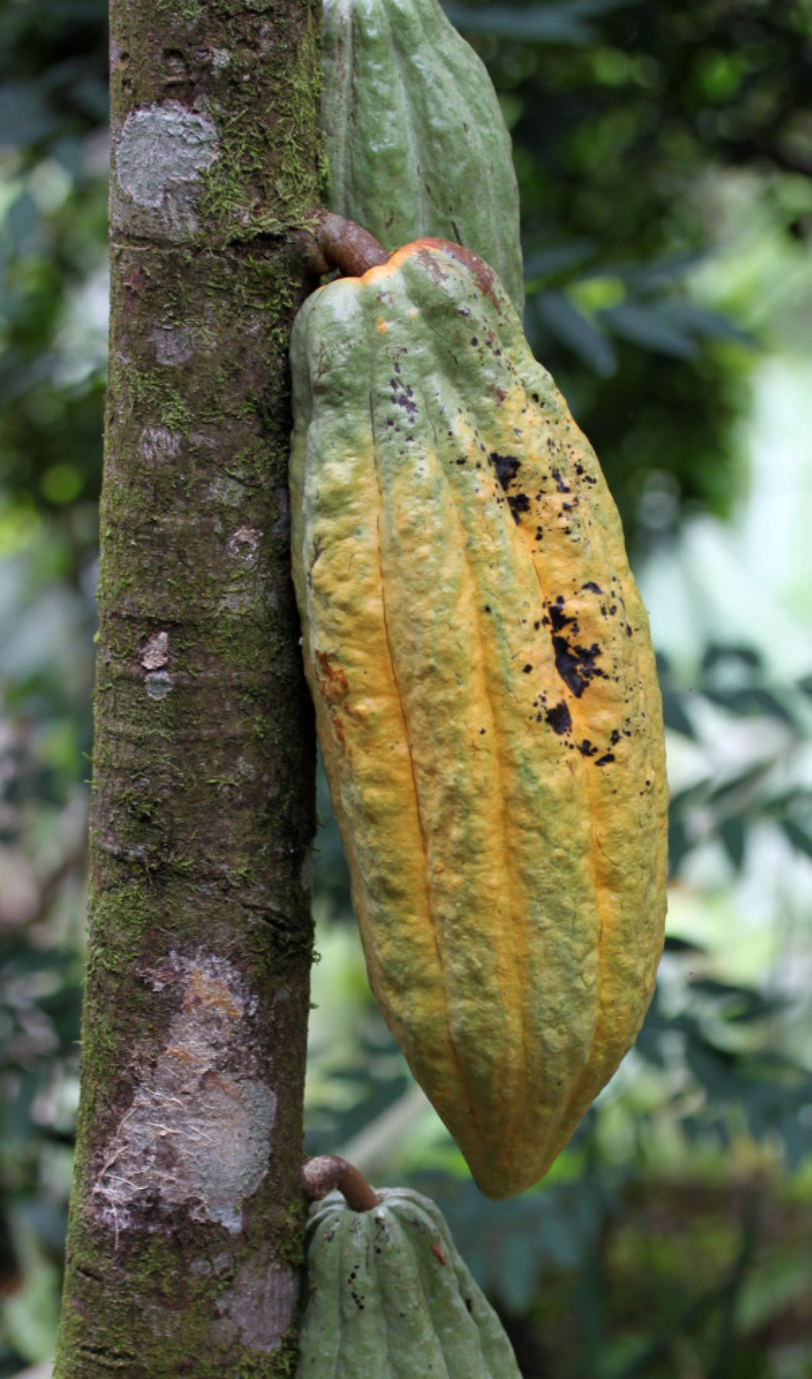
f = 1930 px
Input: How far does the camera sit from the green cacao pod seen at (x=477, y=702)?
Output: 0.383 meters.
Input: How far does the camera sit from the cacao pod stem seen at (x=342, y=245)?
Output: 0.400 meters.
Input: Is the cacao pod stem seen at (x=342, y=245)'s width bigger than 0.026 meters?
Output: Nope.
